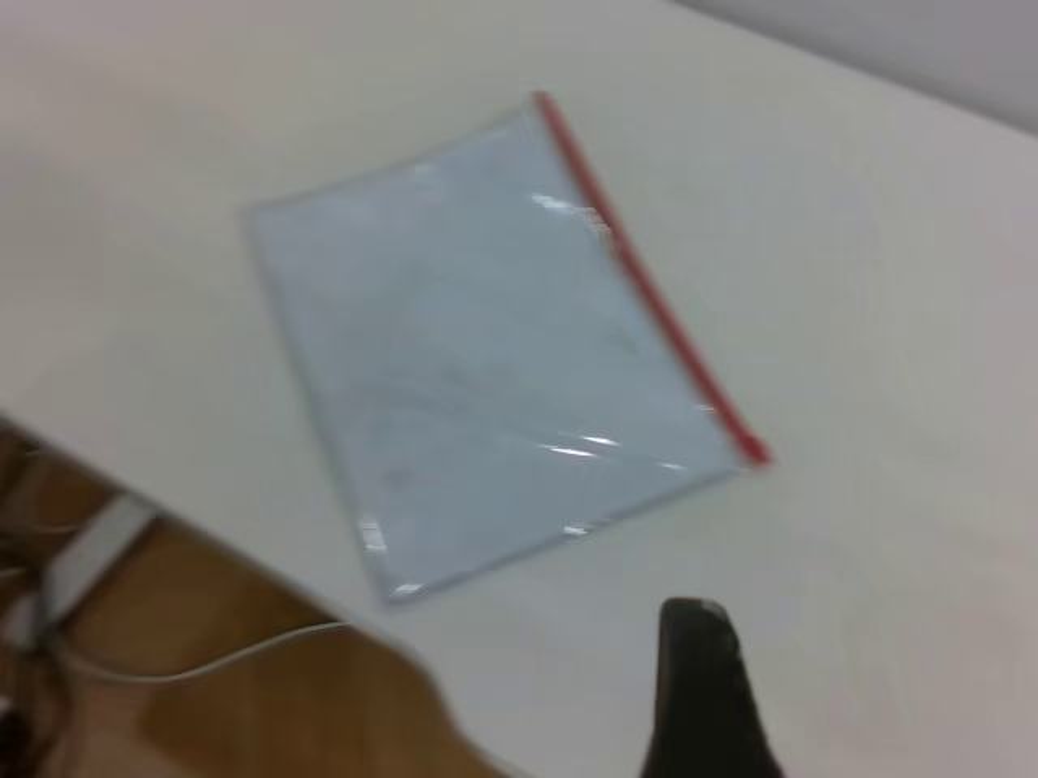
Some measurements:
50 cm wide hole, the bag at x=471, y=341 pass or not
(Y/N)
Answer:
Y
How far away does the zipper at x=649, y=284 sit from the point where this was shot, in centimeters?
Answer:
Approx. 64.6 cm
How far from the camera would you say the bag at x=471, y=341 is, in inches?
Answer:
Approx. 24.4 in
